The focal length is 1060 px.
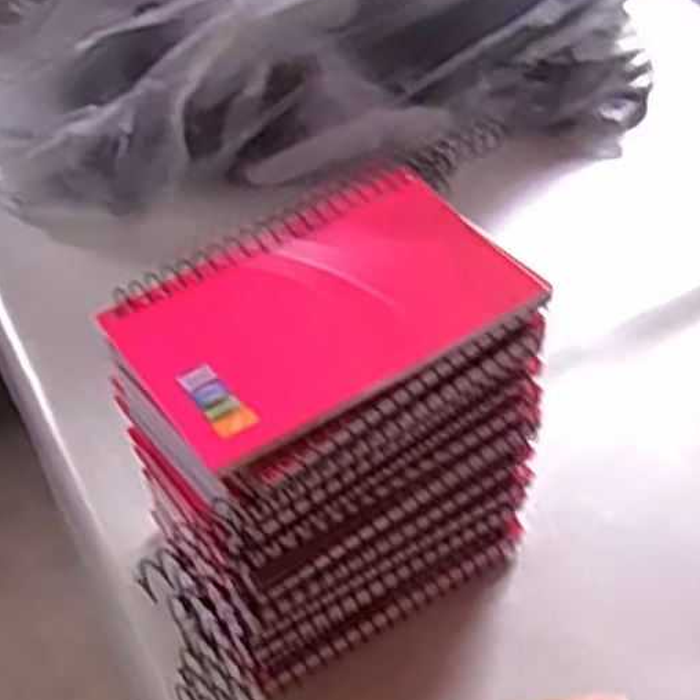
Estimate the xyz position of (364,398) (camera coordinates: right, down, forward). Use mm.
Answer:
(5, 16, 334)

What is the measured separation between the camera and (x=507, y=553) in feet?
1.467

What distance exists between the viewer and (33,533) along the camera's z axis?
1364mm

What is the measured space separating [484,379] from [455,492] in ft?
0.180

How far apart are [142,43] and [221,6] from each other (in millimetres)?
44

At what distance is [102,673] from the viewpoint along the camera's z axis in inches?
47.94

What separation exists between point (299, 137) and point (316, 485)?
0.325 metres

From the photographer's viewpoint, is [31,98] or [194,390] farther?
[31,98]

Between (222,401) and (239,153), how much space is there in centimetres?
31.1

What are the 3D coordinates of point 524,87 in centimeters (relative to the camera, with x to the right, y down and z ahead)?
(10.4, -15.7, 63.4)

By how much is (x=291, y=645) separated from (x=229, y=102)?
1.057ft

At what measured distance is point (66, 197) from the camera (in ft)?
1.966

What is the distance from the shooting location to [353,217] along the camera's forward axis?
0.385 m

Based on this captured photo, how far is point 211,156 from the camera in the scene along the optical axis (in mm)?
609

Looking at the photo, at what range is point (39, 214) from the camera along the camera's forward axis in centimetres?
61.6

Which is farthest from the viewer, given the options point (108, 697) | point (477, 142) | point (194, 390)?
point (108, 697)

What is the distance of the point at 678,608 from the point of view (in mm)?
436

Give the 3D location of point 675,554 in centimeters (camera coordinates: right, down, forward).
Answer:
(14.1, 8.9, 45.3)

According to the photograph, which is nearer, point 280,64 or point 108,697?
point 280,64

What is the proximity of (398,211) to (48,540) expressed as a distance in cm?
108.1

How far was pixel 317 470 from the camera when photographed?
33.3 cm

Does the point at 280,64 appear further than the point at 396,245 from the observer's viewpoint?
Yes

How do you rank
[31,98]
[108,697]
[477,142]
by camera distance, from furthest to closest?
[108,697], [31,98], [477,142]
